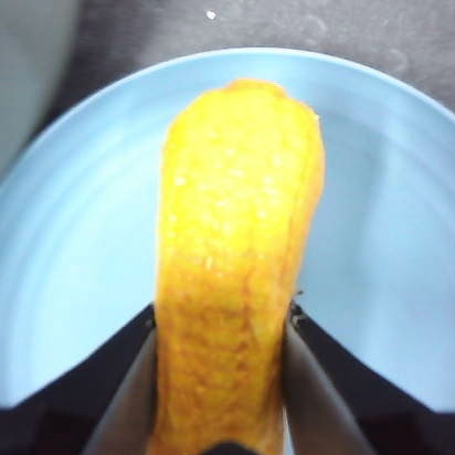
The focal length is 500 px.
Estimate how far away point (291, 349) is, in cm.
11.1
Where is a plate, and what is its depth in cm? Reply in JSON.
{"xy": [433, 276], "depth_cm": 16.6}
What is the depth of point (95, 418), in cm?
7.9
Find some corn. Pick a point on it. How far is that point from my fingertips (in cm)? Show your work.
Where the fingertips would meet: at (220, 315), depth ≈ 13.4 cm
Corn: at (234, 276), depth ≈ 10.2 cm
Forward = object depth − fingertip depth = 10.2 − 13.4 = -3.2 cm
Right of the fingertips ≈ 0.3 cm
Down from the fingertips ≈ -1.4 cm
Total distance = √(forward² + right² + down²) = √((-3.2)² + 0.3² + (-1.4)²) = 3.5 cm
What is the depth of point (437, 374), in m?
0.158
